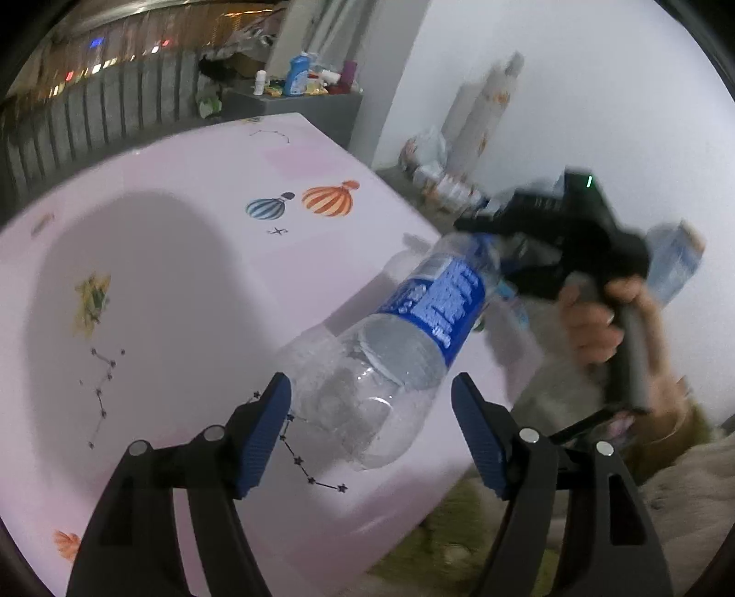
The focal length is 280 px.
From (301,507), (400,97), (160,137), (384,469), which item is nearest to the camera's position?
(301,507)

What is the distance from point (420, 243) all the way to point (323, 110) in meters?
0.988

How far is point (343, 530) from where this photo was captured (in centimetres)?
12.1

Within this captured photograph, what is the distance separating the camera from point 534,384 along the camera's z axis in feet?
2.648

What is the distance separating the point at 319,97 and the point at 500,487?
1181 millimetres

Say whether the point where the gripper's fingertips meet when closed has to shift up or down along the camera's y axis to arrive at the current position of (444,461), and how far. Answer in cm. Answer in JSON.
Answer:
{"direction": "down", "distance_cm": 6.5}

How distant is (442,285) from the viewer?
0.540ft

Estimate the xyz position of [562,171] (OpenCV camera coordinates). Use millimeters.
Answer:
(1001, -708, 1065)

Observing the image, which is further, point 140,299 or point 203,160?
point 203,160

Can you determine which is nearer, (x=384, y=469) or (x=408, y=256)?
(x=384, y=469)

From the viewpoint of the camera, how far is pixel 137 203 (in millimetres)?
217

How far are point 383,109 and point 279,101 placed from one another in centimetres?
56.1

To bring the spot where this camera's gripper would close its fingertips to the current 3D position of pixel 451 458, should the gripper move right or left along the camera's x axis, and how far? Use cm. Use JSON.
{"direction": "right", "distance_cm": 5.6}

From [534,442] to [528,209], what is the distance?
18.5cm

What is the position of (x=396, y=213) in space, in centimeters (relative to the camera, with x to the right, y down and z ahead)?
(3.3, -11.0, 31.2)

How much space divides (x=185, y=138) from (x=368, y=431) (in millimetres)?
468

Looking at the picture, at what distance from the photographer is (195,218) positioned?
8.93 inches

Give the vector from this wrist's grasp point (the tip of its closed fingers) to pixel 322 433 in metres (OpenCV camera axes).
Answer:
(-0.027, 0.039, 0.024)

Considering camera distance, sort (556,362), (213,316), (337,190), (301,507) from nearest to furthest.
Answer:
(301,507) → (213,316) → (337,190) → (556,362)

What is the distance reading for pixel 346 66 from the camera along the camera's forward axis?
34.10 inches

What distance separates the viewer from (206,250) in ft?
0.690

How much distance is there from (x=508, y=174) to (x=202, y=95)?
2.120m

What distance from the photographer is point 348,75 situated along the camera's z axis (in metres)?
0.902

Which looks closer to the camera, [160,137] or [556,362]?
[556,362]

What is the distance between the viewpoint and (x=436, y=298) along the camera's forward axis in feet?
0.519

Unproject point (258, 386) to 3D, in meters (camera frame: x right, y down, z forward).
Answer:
(-0.068, 0.048, 0.161)

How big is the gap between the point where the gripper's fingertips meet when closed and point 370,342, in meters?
0.020
